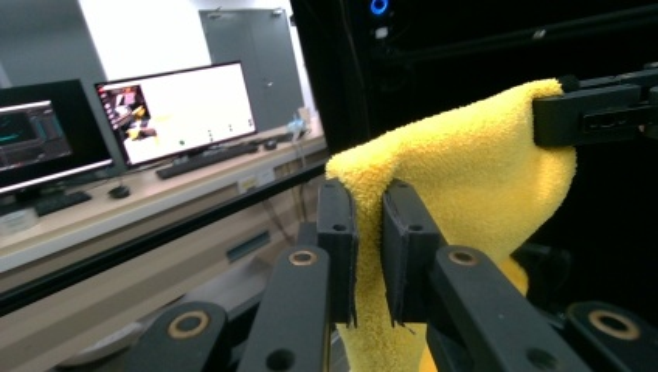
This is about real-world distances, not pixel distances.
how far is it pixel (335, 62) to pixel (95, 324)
122.8 cm.

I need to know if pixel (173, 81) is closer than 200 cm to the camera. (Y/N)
Y.

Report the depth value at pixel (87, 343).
110.4 cm.

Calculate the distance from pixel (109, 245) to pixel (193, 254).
29.9 cm.

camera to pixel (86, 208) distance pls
113.4 cm.

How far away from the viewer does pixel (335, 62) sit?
125.0 cm.

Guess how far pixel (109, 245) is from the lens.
106.1 cm.

